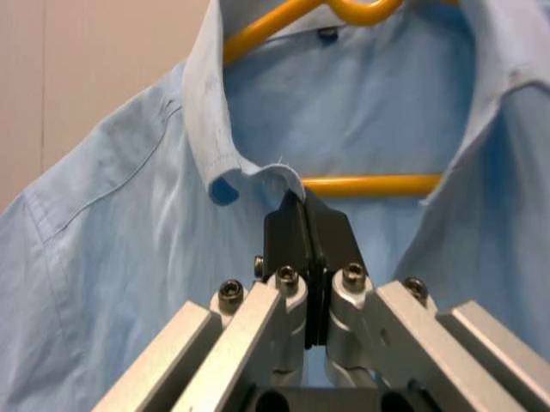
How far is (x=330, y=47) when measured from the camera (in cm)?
20.3

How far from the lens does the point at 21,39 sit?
0.40 meters

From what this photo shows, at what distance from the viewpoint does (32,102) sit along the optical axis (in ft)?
1.31

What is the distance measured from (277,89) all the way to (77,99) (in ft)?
1.26

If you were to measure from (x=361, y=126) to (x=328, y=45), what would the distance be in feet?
0.17

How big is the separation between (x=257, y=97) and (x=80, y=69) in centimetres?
38.0

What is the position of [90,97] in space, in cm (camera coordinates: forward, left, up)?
(43.7, 28.9, 13.1)

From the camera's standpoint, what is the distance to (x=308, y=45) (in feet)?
0.67

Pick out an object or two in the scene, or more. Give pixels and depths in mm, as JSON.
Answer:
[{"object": "small dark label", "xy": [326, 35], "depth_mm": 203}]

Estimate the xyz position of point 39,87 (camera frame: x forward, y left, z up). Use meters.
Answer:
(0.405, 0.344, 0.132)

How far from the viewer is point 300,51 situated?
0.674 feet

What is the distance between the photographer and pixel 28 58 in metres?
0.40

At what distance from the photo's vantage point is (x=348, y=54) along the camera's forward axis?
200 millimetres

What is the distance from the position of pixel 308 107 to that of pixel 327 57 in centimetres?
3.1

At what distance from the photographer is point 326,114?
0.20m
